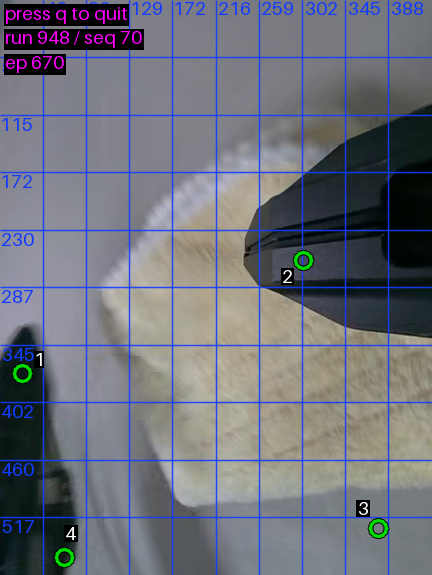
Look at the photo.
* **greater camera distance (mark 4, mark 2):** mark 4
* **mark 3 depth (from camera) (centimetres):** 14.5
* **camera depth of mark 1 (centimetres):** 18.0
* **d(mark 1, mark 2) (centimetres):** 15.8
